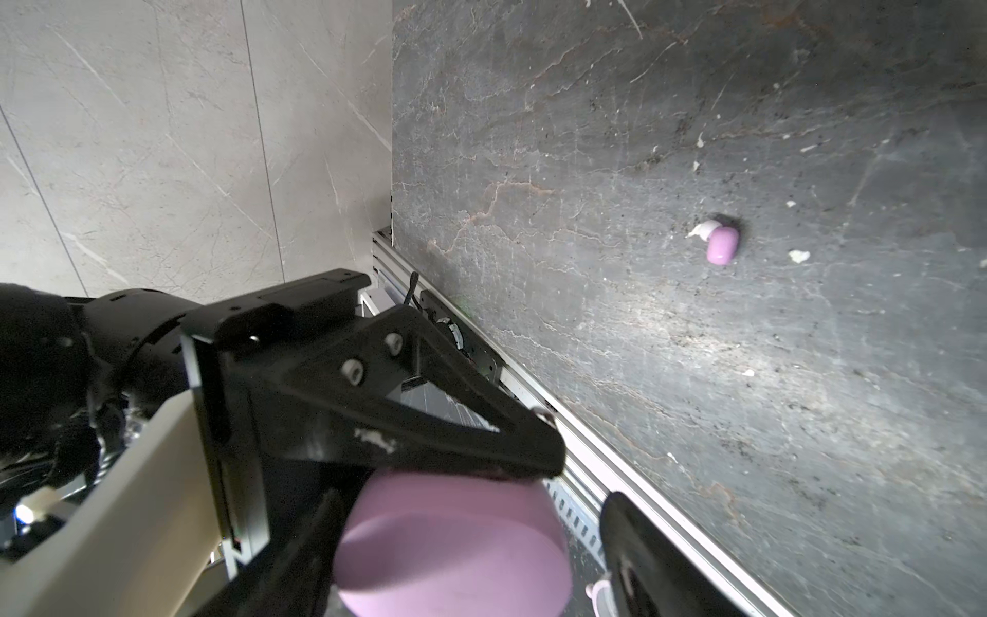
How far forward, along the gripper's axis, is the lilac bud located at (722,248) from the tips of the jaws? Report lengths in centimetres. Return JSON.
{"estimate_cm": 13.7}
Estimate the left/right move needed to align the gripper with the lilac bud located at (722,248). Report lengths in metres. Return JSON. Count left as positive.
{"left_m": -0.153}
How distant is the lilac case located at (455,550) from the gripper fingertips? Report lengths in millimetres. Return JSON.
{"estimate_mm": 16}
